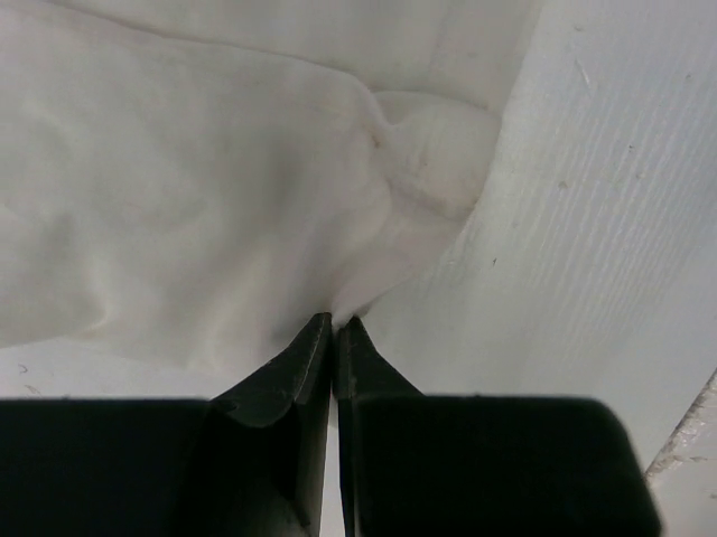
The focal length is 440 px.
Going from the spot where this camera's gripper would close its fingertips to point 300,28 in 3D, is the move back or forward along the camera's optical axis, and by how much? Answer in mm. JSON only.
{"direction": "back", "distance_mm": 23}

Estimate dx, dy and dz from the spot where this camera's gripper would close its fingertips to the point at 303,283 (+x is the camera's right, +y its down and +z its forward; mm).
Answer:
(-13, -14, 7)

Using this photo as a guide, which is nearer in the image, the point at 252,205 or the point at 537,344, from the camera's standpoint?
the point at 252,205

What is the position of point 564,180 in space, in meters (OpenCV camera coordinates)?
(0.074, -0.033, 0.153)

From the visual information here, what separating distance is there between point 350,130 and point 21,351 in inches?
6.02

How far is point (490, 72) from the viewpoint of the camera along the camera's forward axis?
13.6cm

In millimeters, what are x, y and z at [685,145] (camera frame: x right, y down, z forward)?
(115, -45, 150)

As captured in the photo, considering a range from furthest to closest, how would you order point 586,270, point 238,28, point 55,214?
point 586,270, point 55,214, point 238,28

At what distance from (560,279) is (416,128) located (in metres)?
0.084

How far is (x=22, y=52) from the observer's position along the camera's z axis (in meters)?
0.124

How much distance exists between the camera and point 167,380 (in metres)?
0.181

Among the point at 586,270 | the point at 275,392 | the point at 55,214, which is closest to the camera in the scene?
the point at 275,392

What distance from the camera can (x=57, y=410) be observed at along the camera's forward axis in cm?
3.4

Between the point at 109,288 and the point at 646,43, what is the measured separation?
19.9 centimetres

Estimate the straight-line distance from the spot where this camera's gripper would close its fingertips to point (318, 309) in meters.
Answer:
0.014

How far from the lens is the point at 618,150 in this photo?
0.491ft

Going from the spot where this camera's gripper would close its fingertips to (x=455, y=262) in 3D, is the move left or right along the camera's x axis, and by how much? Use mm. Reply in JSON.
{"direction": "right", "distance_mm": 44}

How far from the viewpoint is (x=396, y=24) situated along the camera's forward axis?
0.128m

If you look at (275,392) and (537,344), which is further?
(537,344)

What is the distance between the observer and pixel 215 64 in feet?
0.423

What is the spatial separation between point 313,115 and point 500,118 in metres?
0.061

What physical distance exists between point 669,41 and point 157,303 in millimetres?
194

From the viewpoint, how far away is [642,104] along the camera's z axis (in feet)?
0.470

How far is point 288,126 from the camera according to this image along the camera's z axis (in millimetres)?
137

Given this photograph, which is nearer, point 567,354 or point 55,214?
point 55,214

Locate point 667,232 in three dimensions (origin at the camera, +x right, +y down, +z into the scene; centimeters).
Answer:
(11.9, -1.6, 16.5)
